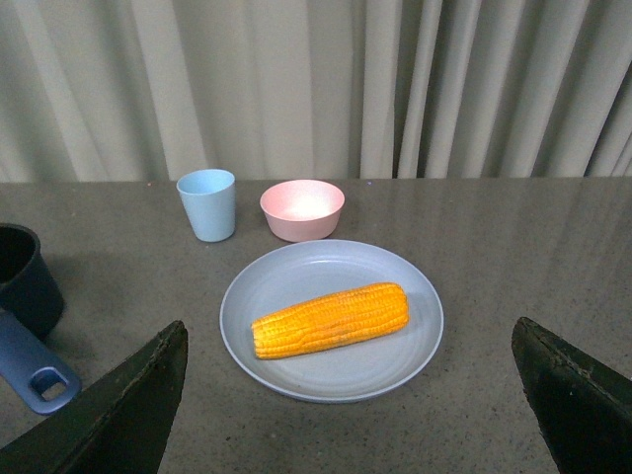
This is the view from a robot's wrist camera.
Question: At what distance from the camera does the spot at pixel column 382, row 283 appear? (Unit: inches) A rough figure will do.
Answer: 15 inches

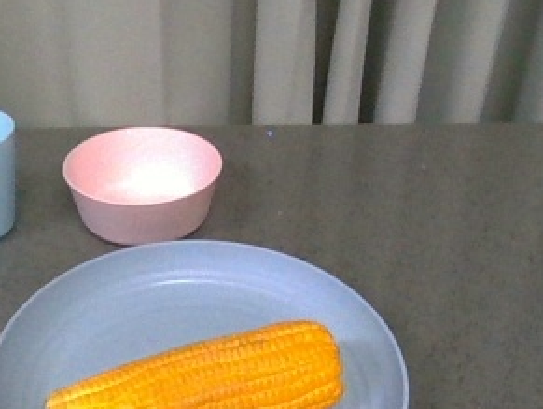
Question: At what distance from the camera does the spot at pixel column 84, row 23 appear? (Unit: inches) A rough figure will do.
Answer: 26 inches

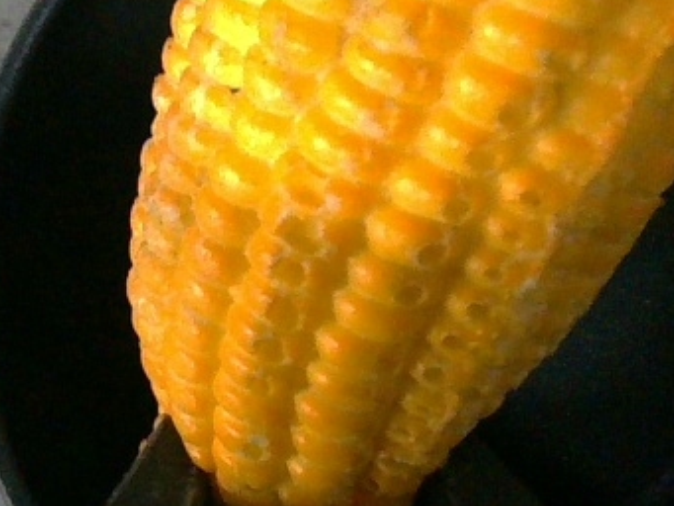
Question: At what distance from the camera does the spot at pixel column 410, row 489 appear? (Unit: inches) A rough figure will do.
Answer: 3 inches

